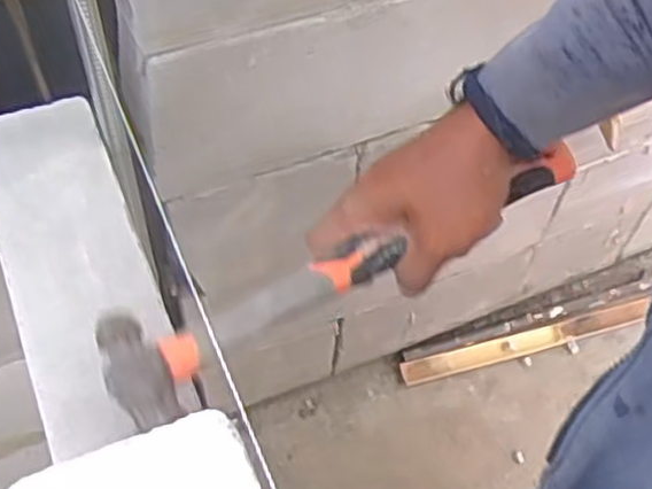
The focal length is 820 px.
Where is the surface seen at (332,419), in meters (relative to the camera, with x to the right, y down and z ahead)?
(0.011, 0.307, 1.440)

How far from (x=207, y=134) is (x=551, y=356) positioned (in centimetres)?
96.4

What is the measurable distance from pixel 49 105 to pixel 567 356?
1.144m

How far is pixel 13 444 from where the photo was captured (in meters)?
1.176

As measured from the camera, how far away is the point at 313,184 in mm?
975

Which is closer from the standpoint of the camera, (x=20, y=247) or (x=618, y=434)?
(x=618, y=434)

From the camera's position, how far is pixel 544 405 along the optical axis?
1.518 meters

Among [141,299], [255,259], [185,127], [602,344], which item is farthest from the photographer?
[602,344]

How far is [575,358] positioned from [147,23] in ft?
3.742

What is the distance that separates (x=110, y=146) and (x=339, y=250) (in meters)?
0.264

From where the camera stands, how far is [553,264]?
5.004 feet

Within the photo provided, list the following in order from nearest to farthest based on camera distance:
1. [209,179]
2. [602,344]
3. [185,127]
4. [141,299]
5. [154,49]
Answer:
[141,299] < [154,49] < [185,127] < [209,179] < [602,344]

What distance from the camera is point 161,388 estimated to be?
0.493 meters

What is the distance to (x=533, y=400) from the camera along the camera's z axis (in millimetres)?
1521

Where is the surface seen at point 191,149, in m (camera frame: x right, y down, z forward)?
(-0.135, -0.095, 0.827)

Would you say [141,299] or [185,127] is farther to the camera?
[185,127]

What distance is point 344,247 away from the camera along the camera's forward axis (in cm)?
51.8

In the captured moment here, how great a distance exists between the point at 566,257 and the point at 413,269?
1102 millimetres

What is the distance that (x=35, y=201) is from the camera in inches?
25.39

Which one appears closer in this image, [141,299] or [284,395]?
[141,299]

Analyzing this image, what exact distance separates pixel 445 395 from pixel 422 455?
117 millimetres

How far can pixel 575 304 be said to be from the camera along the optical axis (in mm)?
1581

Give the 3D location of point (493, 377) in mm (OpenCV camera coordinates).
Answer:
(308, 245, 1511)
